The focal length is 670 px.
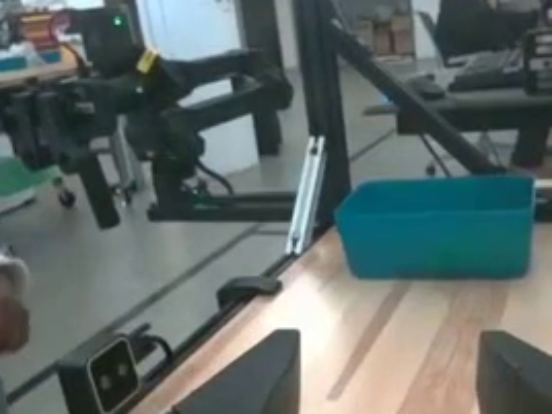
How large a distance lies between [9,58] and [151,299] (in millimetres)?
1637

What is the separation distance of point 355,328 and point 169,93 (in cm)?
46.6

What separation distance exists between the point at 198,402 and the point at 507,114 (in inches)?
46.46

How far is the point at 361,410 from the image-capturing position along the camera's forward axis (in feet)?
1.405

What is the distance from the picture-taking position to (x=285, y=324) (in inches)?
22.40

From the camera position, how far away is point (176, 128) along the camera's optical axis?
35.31 inches

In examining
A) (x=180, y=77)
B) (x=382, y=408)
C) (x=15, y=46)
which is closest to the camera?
(x=382, y=408)

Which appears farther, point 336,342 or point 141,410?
point 336,342

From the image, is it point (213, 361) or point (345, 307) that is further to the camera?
point (345, 307)

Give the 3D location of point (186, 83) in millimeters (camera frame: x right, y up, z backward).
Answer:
(-113, 158, -882)

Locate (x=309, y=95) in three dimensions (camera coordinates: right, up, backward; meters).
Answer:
(0.041, 0.129, -0.785)

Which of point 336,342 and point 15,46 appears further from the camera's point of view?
point 15,46

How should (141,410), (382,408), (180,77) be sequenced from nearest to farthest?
1. (382,408)
2. (141,410)
3. (180,77)

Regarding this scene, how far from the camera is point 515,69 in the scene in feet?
4.127

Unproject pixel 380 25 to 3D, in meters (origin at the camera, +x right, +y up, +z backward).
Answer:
(0.684, 1.175, -4.367)

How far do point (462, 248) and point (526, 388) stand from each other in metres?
0.529

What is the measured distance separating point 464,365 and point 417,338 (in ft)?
0.178

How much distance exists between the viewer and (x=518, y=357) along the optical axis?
0.089 m

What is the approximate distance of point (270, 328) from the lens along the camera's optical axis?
1.865 feet

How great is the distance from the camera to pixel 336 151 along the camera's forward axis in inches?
31.38

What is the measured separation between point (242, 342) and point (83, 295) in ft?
8.471

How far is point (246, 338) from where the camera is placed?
0.555m

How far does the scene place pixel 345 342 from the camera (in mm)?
523
